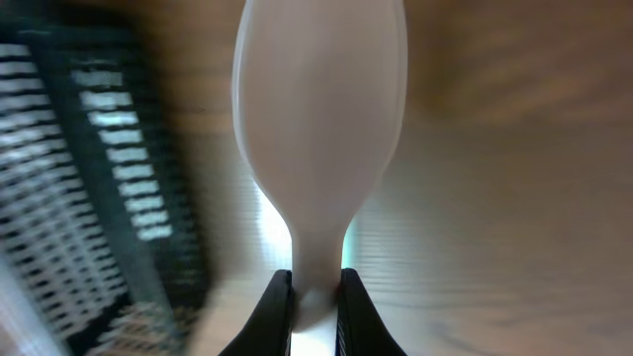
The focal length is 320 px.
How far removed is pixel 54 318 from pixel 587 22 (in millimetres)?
433

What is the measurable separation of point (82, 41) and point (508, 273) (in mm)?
369

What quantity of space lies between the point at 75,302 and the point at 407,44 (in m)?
0.346

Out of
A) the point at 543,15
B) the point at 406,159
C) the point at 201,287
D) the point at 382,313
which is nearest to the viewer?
the point at 543,15

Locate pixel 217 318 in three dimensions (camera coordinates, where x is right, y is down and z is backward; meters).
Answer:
(-0.105, 0.155, -0.347)

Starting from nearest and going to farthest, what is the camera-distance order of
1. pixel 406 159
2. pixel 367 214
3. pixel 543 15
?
pixel 543 15, pixel 406 159, pixel 367 214

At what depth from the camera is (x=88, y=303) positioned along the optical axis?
0.296m

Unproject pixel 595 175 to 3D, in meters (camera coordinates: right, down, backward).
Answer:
(0.182, -0.001, -0.205)

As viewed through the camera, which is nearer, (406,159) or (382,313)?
(406,159)

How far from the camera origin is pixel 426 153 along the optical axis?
22.3 cm

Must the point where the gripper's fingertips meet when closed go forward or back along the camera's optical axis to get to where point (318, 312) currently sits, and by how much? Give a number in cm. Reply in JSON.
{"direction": "back", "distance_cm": 2.3}

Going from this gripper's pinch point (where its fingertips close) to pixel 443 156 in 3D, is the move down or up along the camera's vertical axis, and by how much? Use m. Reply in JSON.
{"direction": "up", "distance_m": 0.049}

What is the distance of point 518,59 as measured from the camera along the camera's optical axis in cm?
18.7

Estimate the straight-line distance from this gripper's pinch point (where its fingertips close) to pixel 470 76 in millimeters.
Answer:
170

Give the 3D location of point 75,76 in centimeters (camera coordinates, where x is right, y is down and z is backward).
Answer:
(-18.7, -7.9, -24.9)

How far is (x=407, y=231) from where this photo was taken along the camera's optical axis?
9.91 inches

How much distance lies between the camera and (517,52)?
0.611 feet

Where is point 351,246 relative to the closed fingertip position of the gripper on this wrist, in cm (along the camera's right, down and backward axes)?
(3.2, 2.4, -17.4)

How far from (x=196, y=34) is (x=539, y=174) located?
0.252m

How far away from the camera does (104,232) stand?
1.025ft

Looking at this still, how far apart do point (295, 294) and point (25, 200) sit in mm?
280

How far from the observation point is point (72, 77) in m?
0.250

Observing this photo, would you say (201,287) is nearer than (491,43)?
No

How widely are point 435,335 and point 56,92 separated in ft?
1.271

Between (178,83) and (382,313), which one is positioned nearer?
(178,83)

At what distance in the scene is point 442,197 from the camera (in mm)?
234

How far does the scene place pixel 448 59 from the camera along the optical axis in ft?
0.641
